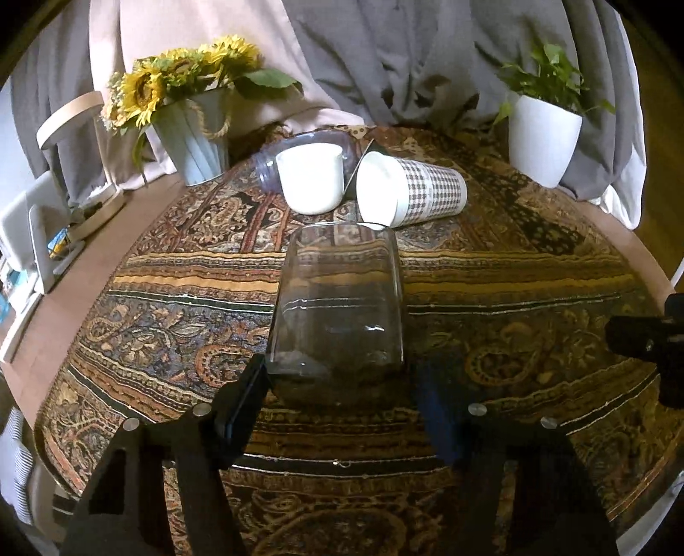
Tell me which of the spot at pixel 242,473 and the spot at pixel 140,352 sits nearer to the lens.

the spot at pixel 242,473

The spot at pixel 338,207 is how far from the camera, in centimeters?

approx. 27.6 centimetres

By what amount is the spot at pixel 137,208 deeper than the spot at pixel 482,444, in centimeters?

approx. 33.3 centimetres

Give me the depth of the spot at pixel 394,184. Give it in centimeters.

approx. 19.0 centimetres

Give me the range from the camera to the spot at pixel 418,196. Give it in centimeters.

approx. 20.1 centimetres

